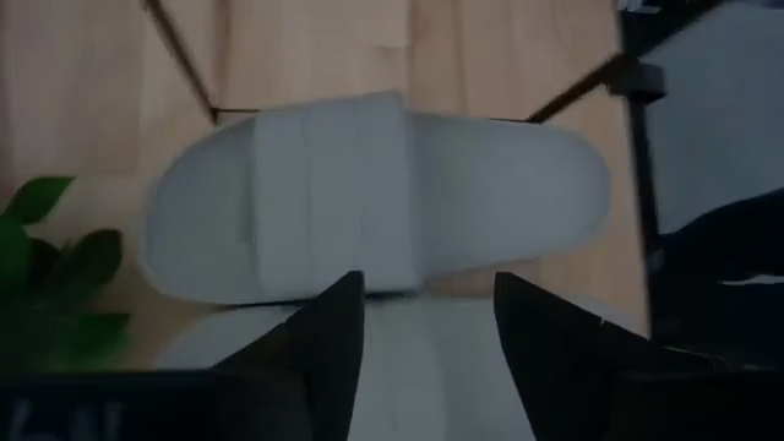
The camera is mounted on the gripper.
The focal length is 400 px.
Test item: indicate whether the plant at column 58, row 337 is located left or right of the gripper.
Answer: left
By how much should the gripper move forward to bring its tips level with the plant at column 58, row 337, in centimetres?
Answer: ~5.2cm
